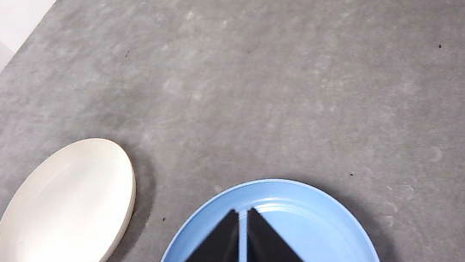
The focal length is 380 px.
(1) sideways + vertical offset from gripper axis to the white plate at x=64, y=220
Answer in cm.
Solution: It's 22 centimeters left and 20 centimeters down.
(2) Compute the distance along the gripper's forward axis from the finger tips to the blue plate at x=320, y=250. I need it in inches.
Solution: About 6 inches.
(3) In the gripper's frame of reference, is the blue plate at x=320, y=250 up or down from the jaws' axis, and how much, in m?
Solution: The gripper should go 0.14 meters down.
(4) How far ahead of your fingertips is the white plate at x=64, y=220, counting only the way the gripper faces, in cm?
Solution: I'd say 30 centimeters.
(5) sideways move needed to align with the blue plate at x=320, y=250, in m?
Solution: Roughly 0.07 meters right.
